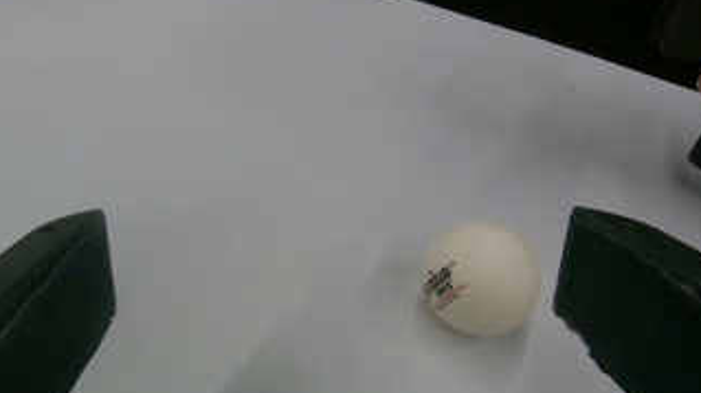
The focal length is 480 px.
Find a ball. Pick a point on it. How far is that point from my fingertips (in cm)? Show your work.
Where the fingertips would meet: at (326, 229), depth ≈ 11.4 cm
Ball: at (482, 277), depth ≈ 15.4 cm
Ahead = object depth − fingertip depth = 15.4 − 11.4 = 4.0 cm
Right of the fingertips ≈ 5.4 cm
Down from the fingertips ≈ 1.8 cm
Straight-line distance = √(ahead² + right² + down²) = √(4.0² + 5.4² + 1.8²) = 7.0 cm
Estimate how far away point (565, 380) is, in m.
0.17
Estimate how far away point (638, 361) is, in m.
0.07
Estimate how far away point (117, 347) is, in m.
0.16
